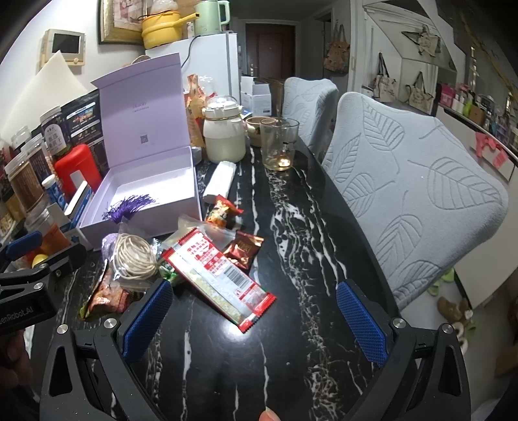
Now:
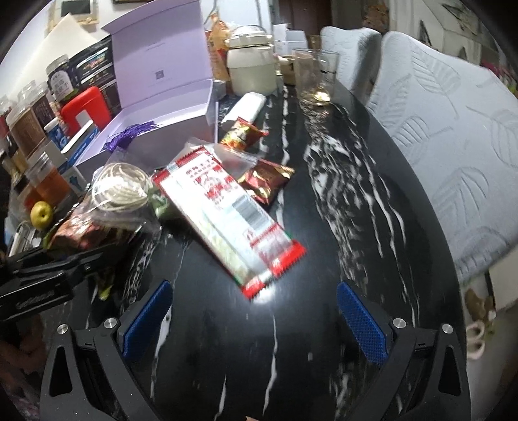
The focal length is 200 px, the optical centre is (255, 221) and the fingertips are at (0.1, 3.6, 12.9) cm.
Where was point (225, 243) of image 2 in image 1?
[224, 299]
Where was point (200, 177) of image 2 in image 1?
[199, 254]
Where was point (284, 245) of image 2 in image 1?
[261, 296]
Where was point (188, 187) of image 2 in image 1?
[192, 262]
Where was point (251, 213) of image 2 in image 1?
[237, 278]
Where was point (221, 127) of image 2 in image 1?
[202, 199]
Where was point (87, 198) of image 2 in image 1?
[110, 269]
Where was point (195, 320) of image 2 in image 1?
[209, 351]
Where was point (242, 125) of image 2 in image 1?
[223, 204]
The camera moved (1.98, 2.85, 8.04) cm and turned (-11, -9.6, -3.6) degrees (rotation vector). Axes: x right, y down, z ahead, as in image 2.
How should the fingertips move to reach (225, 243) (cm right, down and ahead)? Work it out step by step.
In image 1: (224, 299)
Lens distortion: too large to triangulate
Depth ≈ 14.8 cm
Right of the camera = (x - centre x) × depth / focal length = (225 - 255) × 14.8 / 200 = -2.2 cm
Down from the camera = (y - centre y) × depth / focal length = (243 - 221) × 14.8 / 200 = 1.6 cm
From the fingertips = (right, down, depth) - fingertips = (-2.2, 1.6, 14.8) - (0.1, 3.6, 12.9) = (-2.3, -2.0, 1.9) cm
Between the fingers? no
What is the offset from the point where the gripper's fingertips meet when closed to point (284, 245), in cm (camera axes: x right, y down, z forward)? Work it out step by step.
In image 1: (261, 296)
Lens distortion: too large to triangulate
Depth ≈ 15.0 cm
Right of the camera = (x - centre x) × depth / focal length = (284 - 255) × 15.0 / 200 = 2.2 cm
Down from the camera = (y - centre y) × depth / focal length = (245 - 221) × 15.0 / 200 = 1.8 cm
From the fingertips = (right, down, depth) - fingertips = (2.2, 1.8, 15.0) - (0.1, 3.6, 12.9) = (2.1, -1.8, 2.1) cm
Between the fingers? no
